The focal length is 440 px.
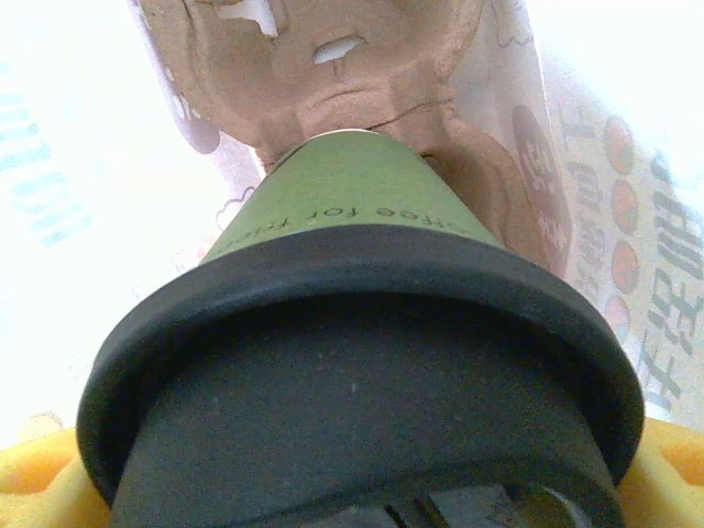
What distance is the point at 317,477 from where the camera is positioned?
4.5 cm

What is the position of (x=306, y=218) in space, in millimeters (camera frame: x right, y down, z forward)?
(-8, -8, 73)

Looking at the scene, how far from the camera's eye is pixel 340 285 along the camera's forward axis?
0.055 meters

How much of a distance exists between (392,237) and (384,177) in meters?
0.037

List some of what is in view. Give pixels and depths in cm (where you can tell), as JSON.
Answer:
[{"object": "takeout coffee", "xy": [352, 209], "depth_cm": 7.4}, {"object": "brown pulp carrier", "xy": [352, 66]}]

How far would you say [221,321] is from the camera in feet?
0.201

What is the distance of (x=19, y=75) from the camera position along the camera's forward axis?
0.189 m

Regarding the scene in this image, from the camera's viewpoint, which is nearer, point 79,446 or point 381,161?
point 79,446

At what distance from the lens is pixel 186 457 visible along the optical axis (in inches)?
2.03

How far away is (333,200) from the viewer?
0.079 m

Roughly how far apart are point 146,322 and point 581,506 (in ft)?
0.198

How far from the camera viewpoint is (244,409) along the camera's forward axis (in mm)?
52

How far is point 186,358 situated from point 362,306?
0.086 ft

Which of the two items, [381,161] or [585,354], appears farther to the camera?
[381,161]

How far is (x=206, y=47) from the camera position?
141 mm

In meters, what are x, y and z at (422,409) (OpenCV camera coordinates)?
(0.008, 0.016, 0.050)
